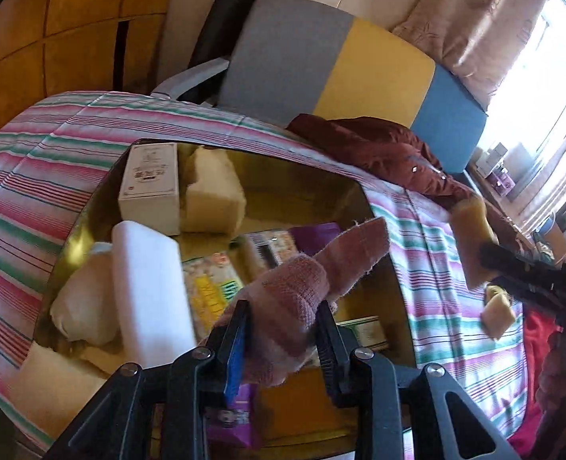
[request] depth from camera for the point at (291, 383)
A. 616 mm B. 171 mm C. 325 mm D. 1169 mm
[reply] B.
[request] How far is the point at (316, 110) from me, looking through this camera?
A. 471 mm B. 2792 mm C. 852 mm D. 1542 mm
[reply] C.
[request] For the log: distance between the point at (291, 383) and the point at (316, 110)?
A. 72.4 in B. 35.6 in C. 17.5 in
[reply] B.
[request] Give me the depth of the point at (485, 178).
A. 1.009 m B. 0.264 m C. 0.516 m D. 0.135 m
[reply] A.
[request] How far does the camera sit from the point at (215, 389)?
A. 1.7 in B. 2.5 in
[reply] B.
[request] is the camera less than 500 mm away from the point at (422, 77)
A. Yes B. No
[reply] B.
